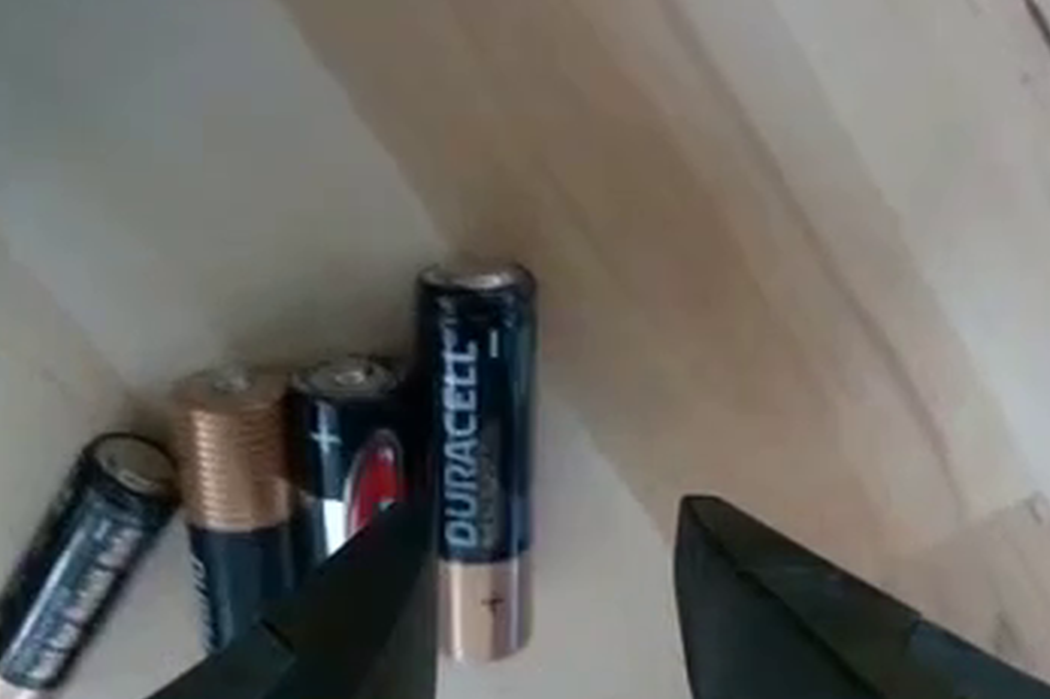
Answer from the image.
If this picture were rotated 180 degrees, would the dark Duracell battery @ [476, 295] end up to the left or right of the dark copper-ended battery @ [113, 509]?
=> left
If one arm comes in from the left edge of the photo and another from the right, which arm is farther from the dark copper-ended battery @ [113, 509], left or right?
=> right
